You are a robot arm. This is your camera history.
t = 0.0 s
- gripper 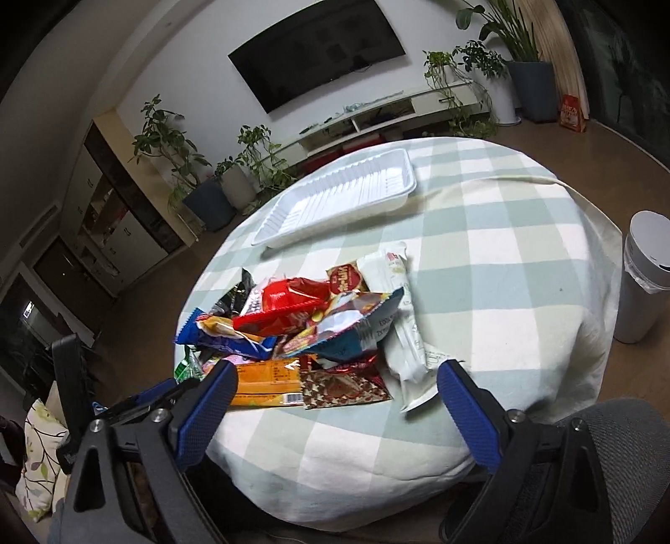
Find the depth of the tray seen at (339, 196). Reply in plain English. It's about 0.443 metres away.
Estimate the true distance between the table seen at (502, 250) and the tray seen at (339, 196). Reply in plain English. The distance is about 0.312 metres.
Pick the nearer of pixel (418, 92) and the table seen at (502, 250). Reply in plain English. That's the table seen at (502, 250).
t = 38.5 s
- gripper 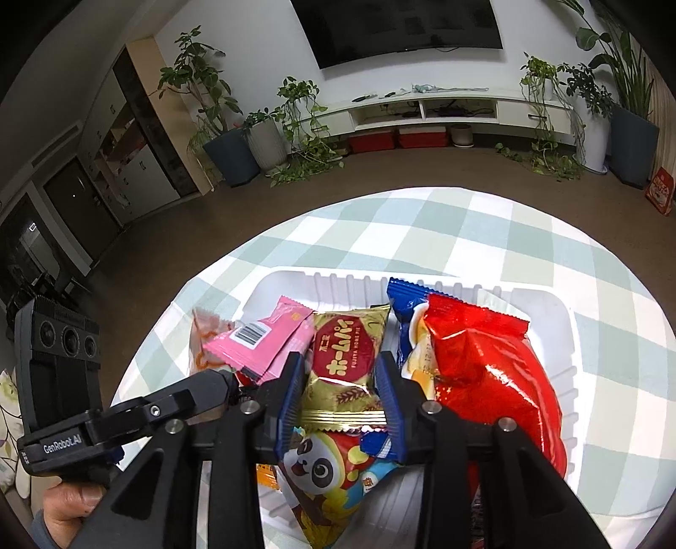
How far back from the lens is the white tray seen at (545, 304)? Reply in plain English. It's 0.141 metres away.
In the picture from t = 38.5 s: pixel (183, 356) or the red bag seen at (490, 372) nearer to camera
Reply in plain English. The red bag seen at (490, 372) is in front.
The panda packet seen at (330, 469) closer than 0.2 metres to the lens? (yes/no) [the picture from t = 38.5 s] yes
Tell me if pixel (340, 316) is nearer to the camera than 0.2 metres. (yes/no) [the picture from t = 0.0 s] yes
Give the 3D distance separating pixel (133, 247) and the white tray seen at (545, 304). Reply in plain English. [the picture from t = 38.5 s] Estimated: 3.691 metres.
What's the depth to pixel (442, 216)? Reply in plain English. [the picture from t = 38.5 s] It's roughly 0.261 metres from the lens.
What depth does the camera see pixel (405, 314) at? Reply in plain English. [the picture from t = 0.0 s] The depth is 0.163 metres.
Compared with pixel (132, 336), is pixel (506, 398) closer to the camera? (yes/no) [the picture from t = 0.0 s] yes
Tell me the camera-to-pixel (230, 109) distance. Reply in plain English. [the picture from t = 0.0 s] 1.930 metres from the camera.
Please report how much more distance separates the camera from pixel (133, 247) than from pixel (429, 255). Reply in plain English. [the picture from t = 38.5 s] Approximately 2.275 metres.
